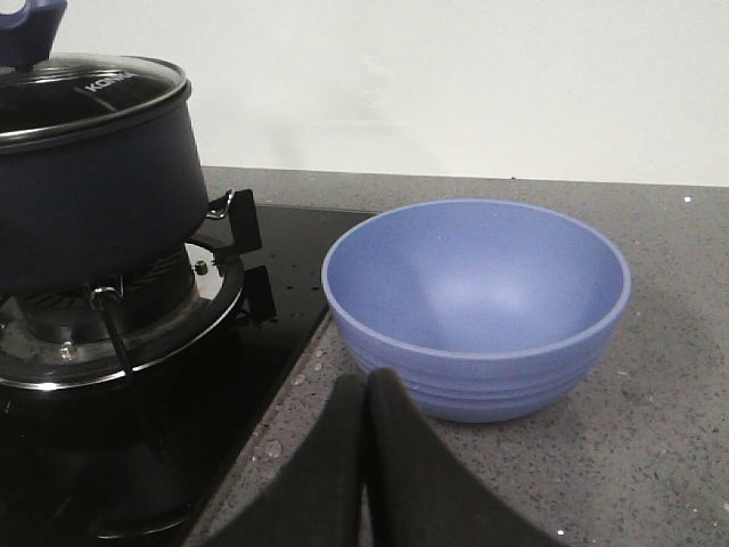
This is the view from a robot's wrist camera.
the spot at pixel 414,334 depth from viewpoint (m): 0.33
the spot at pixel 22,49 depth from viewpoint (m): 0.29
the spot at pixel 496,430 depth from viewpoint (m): 0.28
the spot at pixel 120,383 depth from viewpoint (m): 0.32
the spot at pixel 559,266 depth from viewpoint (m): 0.31
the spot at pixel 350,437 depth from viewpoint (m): 0.09
